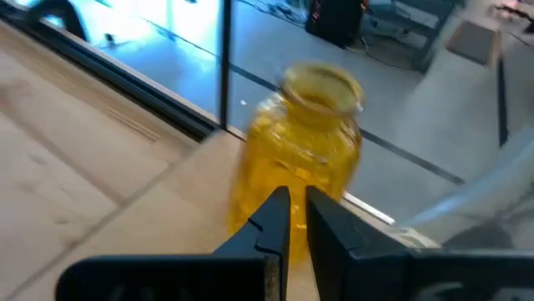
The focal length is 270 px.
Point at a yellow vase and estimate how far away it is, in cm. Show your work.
Location: (301, 146)
Edge pixels: (246, 137), (348, 180)
Span in the image = √((348 − 246)² + (180 − 137)²) = 111 px
Physical span ≈ 5.4 cm
Distance from the camera = focal length × physical span ÷ span in the image = 270 × 5.4 ÷ 111 = 13.1 cm
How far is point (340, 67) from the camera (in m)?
2.286
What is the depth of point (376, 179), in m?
1.476
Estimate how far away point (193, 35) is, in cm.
223.3
